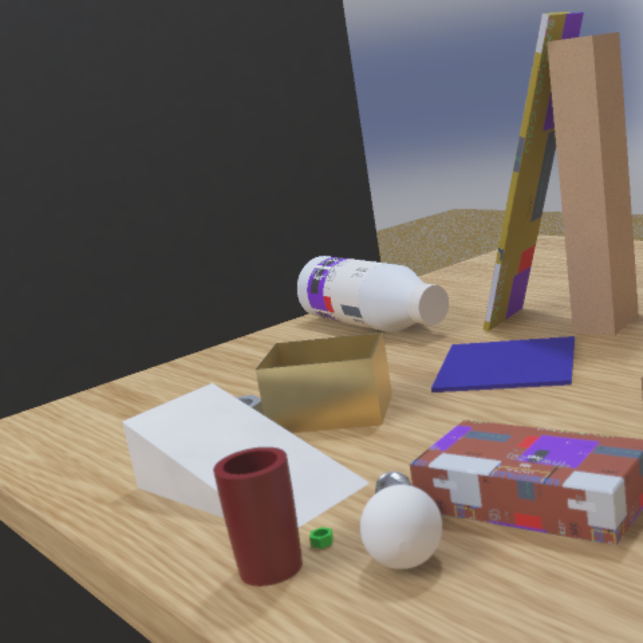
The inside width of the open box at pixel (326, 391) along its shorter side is 5 centimeters.
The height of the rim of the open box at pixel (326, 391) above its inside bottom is 4 centimeters.
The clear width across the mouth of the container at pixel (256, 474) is 2 centimeters.
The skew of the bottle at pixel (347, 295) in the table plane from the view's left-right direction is 55°.
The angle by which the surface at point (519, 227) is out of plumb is 18°.
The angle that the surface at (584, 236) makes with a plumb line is 0°.
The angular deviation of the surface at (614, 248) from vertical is 0°.
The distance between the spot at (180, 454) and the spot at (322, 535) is 10 centimeters.
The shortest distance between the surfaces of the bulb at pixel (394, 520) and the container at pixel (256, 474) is 3 centimeters.
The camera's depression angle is 15°.
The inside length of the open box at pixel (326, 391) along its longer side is 7 centimeters.
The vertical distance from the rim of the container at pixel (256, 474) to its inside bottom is 5 centimeters.
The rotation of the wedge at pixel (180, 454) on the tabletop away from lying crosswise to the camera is 46°.
